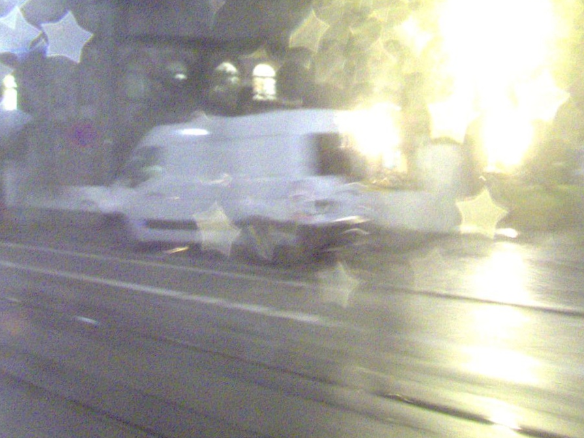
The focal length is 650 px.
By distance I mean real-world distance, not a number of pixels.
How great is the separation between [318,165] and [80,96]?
2583cm

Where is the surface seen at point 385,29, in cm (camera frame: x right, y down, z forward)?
(315, -624, 2177)

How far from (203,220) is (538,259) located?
18.3ft

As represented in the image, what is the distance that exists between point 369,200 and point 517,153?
3351 cm

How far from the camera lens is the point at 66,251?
14066 mm

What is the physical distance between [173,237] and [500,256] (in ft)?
18.5

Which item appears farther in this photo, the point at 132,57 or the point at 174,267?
the point at 132,57

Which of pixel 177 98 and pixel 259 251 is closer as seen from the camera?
pixel 259 251

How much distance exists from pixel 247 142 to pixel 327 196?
1.62 metres

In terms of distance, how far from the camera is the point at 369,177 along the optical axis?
1004 cm

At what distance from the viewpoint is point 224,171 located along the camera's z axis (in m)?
10.9

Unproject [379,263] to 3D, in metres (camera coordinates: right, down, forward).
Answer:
(1.39, 0.68, 10.67)

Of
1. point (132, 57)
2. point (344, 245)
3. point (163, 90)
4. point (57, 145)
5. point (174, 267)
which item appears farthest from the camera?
point (57, 145)

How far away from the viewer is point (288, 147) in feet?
33.4

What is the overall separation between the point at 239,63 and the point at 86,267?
24253mm

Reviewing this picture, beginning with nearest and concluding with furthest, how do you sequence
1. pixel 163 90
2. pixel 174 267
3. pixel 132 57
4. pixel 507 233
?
pixel 174 267, pixel 507 233, pixel 163 90, pixel 132 57

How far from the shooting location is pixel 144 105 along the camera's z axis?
3173 cm

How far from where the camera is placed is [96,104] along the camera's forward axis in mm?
31624

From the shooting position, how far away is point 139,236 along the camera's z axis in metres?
12.4

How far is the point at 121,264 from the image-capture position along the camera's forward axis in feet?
38.3

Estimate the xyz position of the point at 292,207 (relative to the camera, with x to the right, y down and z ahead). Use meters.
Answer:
(-0.01, -0.18, 10.14)

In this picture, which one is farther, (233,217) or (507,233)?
(507,233)

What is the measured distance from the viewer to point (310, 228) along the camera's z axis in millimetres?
10088
